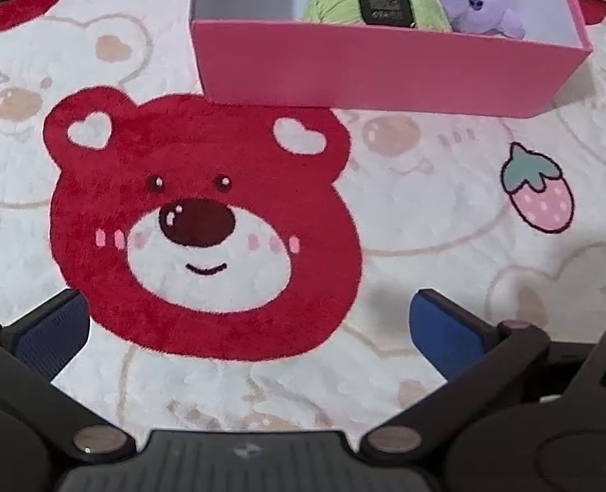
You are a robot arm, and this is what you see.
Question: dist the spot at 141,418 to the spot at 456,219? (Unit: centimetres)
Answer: 27 cm.

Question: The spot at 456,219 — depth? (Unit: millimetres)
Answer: 371 mm.

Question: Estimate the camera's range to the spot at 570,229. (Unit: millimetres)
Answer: 371 mm.

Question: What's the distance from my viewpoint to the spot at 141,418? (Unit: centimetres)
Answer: 31 cm.

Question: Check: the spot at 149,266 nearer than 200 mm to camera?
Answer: No.

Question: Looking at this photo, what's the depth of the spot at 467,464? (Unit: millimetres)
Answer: 60 mm.

